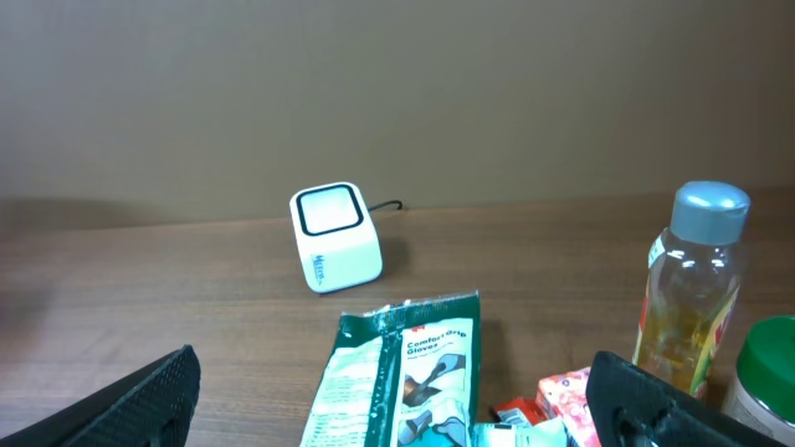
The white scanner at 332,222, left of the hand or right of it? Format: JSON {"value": "left"}
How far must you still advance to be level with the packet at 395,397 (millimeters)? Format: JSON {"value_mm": 137}
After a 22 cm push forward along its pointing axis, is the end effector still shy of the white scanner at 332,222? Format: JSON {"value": true}
